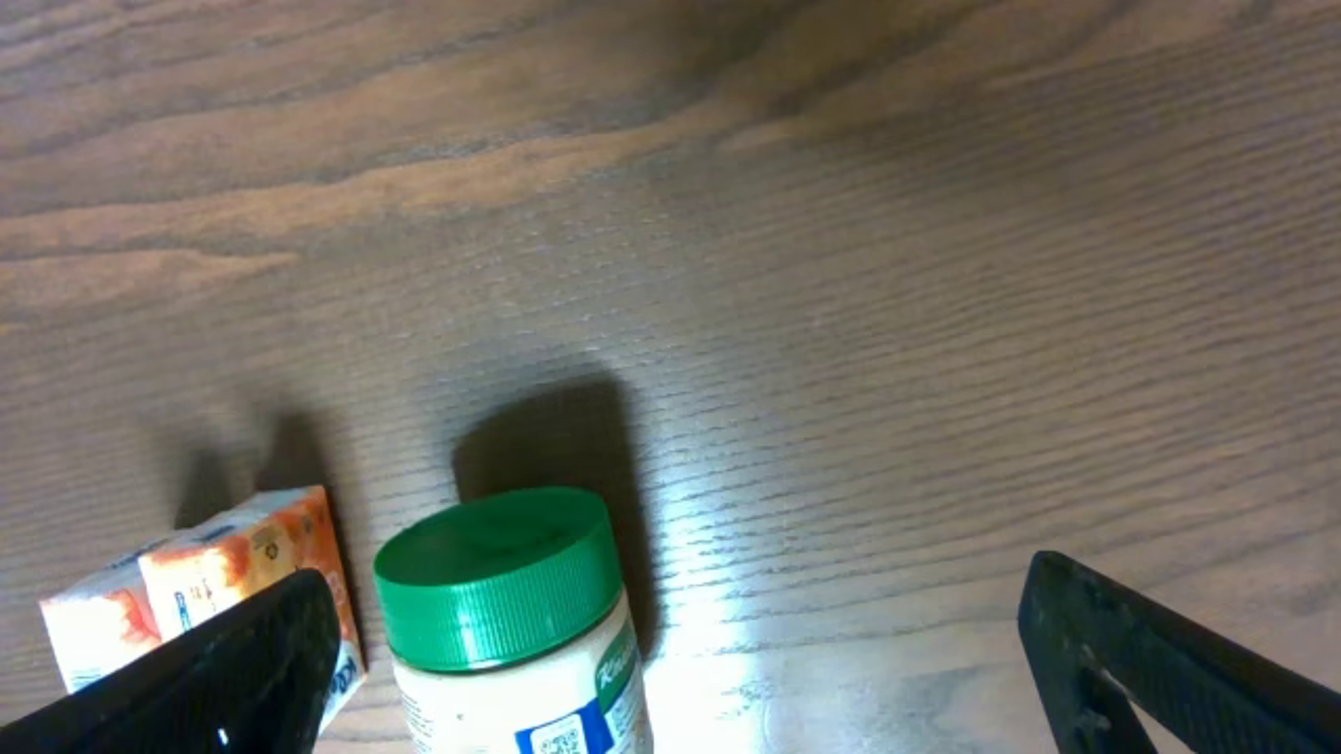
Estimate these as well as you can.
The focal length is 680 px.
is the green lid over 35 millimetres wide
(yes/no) yes
